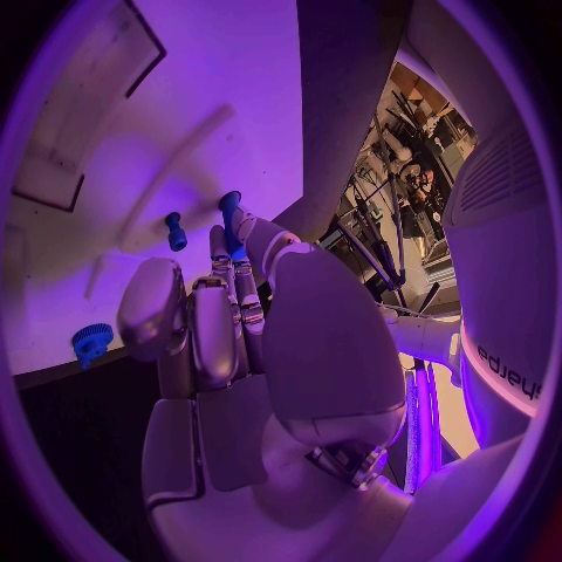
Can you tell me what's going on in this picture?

A robotic hand reaches over a purple-lit table and touches a blue part, with other blue pieces lying nearby and a cluttered area in the background.

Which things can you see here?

Robot hand, blue plastic parts, table, cluttered background

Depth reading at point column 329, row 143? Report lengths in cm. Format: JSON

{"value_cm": 15.4}

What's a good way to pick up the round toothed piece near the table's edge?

Grip it gently by its sides

